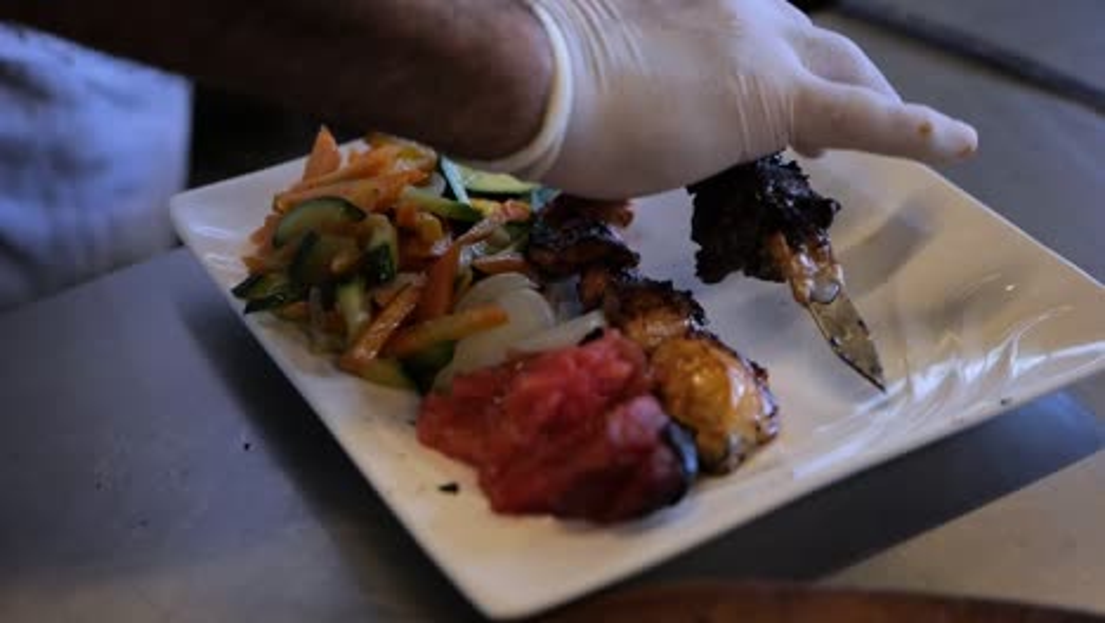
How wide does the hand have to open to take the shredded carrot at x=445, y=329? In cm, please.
Around 1 cm across.
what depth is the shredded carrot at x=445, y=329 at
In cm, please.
It's roughly 76 cm from the lens.
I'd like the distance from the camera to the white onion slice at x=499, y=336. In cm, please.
76 cm or so.
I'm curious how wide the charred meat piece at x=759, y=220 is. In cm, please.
Looks like 6 cm.
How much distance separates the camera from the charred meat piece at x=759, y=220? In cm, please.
It's roughly 77 cm from the lens.
